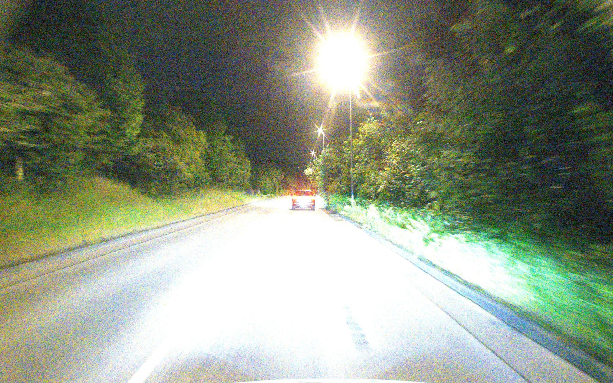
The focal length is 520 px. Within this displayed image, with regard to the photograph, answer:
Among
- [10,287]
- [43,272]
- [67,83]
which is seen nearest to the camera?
[10,287]

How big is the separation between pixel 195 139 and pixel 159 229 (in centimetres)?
1150

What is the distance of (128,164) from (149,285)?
57.4 feet

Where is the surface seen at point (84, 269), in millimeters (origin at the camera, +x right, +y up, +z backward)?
(-4287, -1457, -9750)

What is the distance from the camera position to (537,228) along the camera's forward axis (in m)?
7.01

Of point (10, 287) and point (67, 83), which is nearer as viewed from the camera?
point (10, 287)

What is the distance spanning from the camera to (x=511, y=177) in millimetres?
7944

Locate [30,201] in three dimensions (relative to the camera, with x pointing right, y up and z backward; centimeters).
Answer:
(-666, -31, -1224)

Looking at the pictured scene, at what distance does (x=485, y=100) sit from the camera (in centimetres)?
951

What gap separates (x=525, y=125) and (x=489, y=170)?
1.36 m

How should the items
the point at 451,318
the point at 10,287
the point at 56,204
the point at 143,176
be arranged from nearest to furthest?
the point at 451,318, the point at 10,287, the point at 56,204, the point at 143,176

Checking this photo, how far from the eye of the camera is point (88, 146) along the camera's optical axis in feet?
51.9

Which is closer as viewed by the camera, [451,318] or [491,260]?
[451,318]

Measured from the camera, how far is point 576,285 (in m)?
5.33

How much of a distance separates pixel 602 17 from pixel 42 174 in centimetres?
1342

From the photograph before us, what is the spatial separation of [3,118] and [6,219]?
6.01 ft

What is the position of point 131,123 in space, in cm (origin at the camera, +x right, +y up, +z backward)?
(-622, 211, -1776)

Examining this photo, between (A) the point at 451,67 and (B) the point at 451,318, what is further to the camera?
(A) the point at 451,67

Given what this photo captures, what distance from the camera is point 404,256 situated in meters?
12.1

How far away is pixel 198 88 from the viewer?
41134mm

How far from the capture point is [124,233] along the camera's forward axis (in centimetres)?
1529

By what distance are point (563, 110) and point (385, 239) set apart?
27.4ft

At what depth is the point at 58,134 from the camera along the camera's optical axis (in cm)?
1347
